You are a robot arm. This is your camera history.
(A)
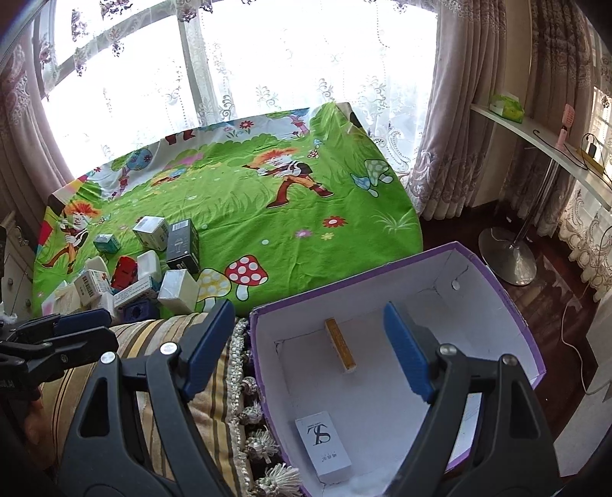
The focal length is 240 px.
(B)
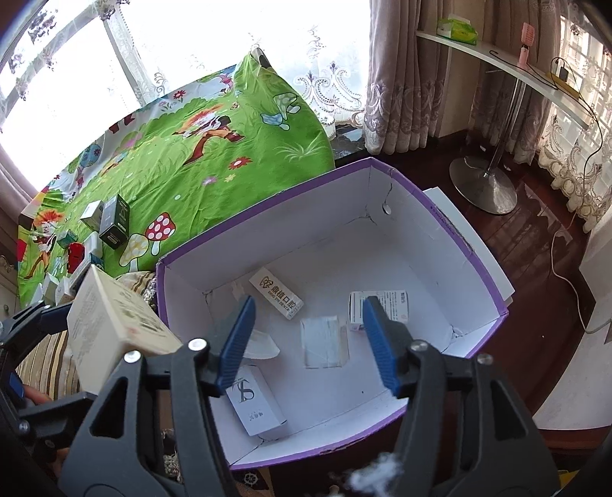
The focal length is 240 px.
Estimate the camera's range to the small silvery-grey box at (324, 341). Maybe 26.5 centimetres.
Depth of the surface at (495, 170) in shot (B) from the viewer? Somewhere near 94.0 centimetres.
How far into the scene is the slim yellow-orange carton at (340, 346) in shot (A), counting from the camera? About 28.8 centimetres from the camera.
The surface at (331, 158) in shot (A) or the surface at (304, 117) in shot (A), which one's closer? The surface at (331, 158) in shot (A), it seems.
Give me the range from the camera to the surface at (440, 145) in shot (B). 112.4 centimetres or so.
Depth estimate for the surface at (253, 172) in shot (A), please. It's roughly 49.3 centimetres from the lens.
